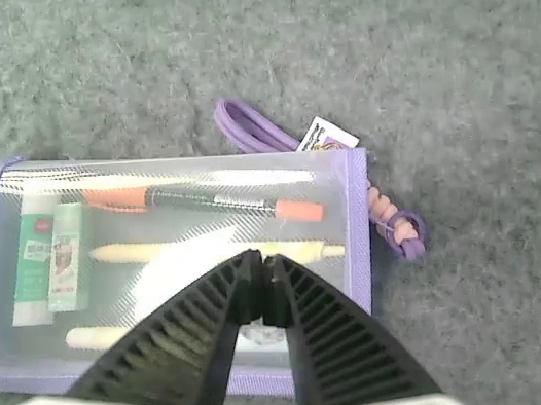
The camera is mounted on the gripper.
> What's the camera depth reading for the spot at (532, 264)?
approx. 9.3in
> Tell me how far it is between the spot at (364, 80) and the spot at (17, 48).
approx. 9.1in
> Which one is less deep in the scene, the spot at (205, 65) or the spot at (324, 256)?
the spot at (324, 256)
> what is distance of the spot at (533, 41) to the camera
approx. 10.4in
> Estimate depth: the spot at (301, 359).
approx. 3.6in
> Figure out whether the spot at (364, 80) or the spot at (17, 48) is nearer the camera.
the spot at (364, 80)
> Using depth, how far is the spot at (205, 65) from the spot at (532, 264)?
approx. 8.8in
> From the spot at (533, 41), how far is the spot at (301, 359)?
approx. 10.3in
